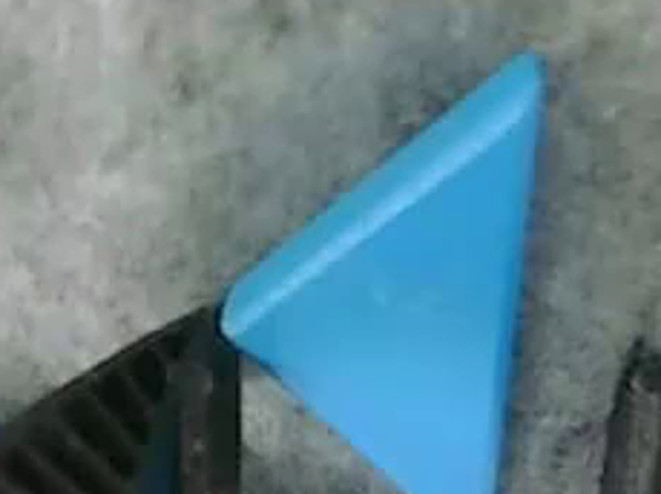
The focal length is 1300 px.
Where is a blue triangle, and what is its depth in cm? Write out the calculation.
Position in the image: (377, 311)
Edges: (249, 274), (518, 305)
Apparent size = √((518 - 249)² + (305 - 274)²) = 271 px
Real size ≈ 2.2 cm
Distance from the camera = focal length × real size / apparent size = 1300 × 2.2 / 271 = 10.6 cm
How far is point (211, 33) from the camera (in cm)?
10.2
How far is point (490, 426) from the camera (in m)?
0.113
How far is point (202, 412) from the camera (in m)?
0.108
